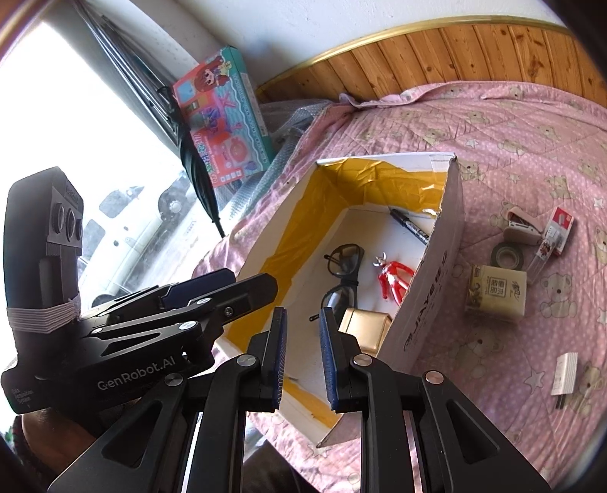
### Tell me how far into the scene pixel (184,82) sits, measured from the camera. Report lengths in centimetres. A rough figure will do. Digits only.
66

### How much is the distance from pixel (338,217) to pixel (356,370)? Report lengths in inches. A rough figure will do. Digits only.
15

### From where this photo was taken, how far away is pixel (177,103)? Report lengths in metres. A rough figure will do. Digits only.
0.71

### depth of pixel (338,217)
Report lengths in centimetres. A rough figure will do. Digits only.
43

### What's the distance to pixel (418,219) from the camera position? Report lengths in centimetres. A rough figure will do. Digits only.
33

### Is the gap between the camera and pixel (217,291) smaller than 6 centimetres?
No

